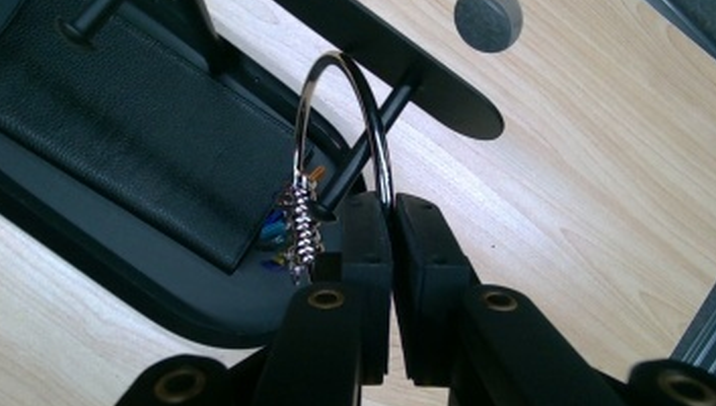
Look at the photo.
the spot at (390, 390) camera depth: 29.1 cm
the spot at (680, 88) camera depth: 33.1 cm
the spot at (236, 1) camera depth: 28.7 cm
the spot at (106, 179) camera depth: 26.5 cm
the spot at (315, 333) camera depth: 6.4 cm
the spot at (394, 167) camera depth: 29.9 cm
